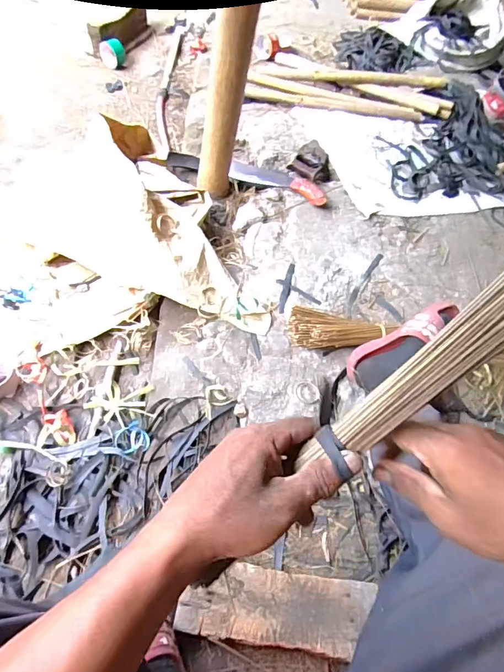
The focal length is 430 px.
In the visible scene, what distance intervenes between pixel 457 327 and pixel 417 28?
1.677m

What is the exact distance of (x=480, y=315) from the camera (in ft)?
0.980

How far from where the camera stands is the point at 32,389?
2.920 feet

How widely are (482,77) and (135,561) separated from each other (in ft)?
6.019

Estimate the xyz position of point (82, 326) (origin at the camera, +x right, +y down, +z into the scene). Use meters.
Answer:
(-0.381, -0.022, 0.959)

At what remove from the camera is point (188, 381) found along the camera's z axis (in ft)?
2.831

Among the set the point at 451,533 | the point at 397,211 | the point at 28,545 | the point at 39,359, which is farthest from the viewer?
the point at 397,211

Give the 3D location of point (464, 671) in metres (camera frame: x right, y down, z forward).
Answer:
(0.217, 0.342, 0.434)

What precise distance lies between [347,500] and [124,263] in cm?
67.9

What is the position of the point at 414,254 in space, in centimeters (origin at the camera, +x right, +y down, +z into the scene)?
(41.9, -21.1, 109.5)

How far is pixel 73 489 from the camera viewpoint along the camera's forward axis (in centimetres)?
76.8

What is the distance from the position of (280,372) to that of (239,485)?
0.606 meters

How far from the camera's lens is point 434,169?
126.3 cm

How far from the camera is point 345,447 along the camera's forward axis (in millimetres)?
312

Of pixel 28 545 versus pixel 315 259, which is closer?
pixel 28 545

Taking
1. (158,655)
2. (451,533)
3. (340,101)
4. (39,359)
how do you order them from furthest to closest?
(340,101), (39,359), (158,655), (451,533)

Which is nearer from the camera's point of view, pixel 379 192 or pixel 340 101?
pixel 379 192

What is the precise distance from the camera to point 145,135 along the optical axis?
1.176 m

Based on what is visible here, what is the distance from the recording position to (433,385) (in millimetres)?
305

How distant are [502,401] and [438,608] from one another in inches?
22.85

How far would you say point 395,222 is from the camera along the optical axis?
113.2cm

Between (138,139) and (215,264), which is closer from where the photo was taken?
(215,264)

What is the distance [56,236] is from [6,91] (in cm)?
68.9
